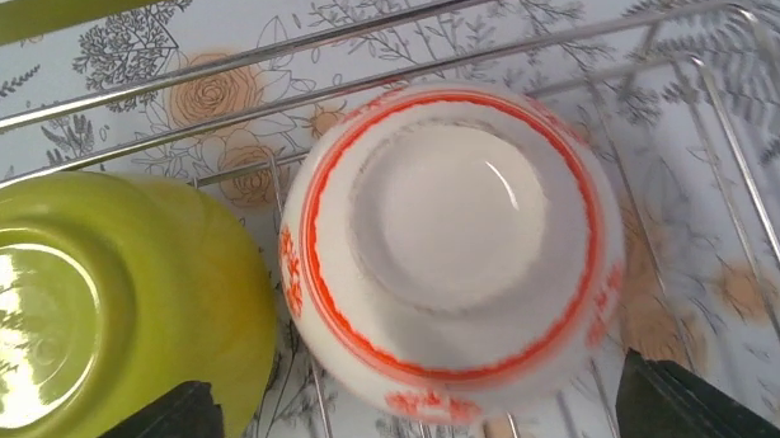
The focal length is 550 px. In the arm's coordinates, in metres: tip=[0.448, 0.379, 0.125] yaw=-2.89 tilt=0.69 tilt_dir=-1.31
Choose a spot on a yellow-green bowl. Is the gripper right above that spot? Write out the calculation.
Yellow-green bowl: pixel (84, 295)
Spot straight below the gripper: (422, 391)
Error right in the image ≈ -0.087 m
Error up in the image ≈ 0.024 m
Image right, in the arm's axes = (cos(yaw), sin(yaw)) = (cos(-2.89), sin(-2.89)) = (-0.969, -0.249)
Image up, in the arm's axes = (-sin(yaw), cos(yaw)) = (0.249, -0.969)
Move = error right × image right + error up × image up = -0.087 × (-0.969, -0.249) + 0.024 × (0.249, -0.969) = (0.090, -0.002) m
Target = tip + move = (0.448, 0.379) + (0.090, -0.002) = (0.538, 0.377) m
Length of the move = √(0.090² + (-0.002)²) = 0.090 m
Lined up (within 0.02 m)? 0.090 ≥ 0.02, so no
